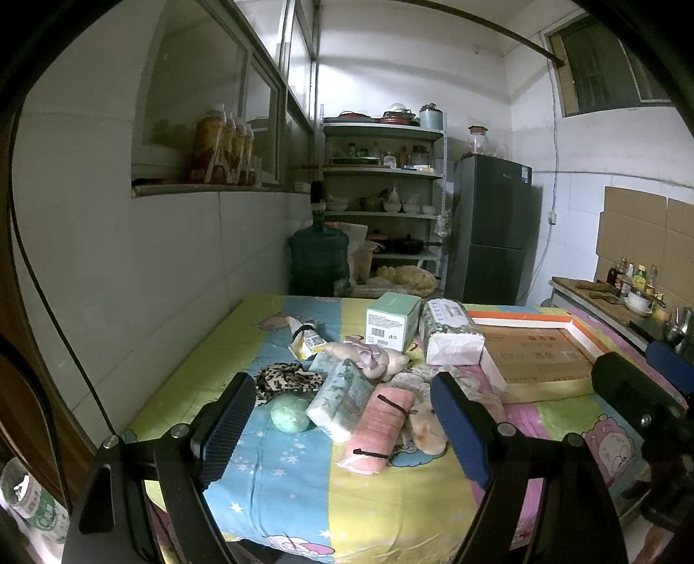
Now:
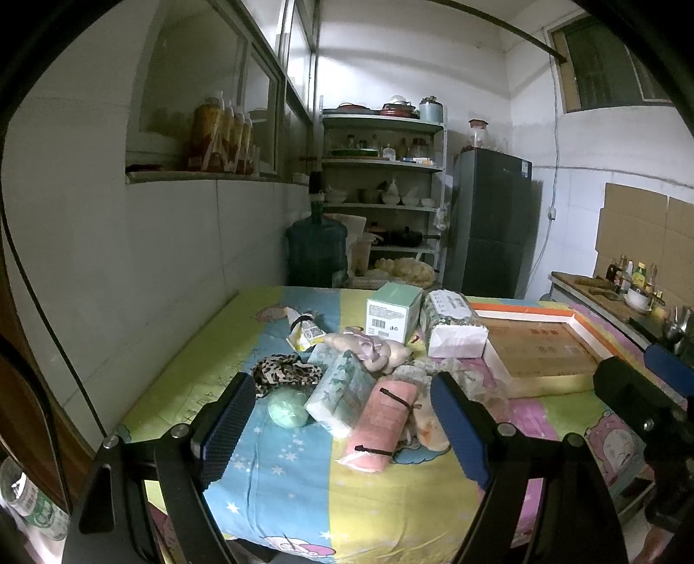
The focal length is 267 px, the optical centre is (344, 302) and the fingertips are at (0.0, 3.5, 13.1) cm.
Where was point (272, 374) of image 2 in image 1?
[274, 381]
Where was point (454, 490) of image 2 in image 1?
[451, 492]
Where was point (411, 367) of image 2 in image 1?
[409, 374]
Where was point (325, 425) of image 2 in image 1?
[325, 430]
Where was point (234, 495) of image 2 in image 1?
[237, 495]
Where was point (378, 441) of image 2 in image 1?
[376, 444]
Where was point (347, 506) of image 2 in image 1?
[346, 506]
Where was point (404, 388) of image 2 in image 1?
[401, 395]
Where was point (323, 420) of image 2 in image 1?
[323, 424]
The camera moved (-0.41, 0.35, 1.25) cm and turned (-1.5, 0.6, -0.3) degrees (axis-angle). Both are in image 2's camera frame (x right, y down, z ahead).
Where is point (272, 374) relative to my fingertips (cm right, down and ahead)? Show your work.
In image 1: (274, 381)
Lens distortion: small
With the camera's turn undone = (274, 381) rotated by (1.5, -0.6, 0.3) degrees = (271, 373)
Disparity in x = 271 - 272 = -1 px, too small to triangulate
Depth: about 24.3 cm
Right of the camera: about -7.0 cm
Down from the camera: about 6.9 cm
Offset = (right, down, depth) - fingertips = (-7.0, 6.9, 24.3) - (0.0, 3.5, 13.1) = (-7.0, 3.4, 11.2) cm
Between the fingers? no
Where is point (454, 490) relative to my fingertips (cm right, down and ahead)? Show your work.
In image 1: (451, 492)
Lens distortion: too large to triangulate
Depth: about 17.3 cm
Right of the camera: about 9.5 cm
Down from the camera: about 16.3 cm
Offset = (right, down, depth) - fingertips = (9.5, 16.3, 17.3) - (0.0, 3.5, 13.1) = (9.5, 12.8, 4.2) cm
Between the fingers? no
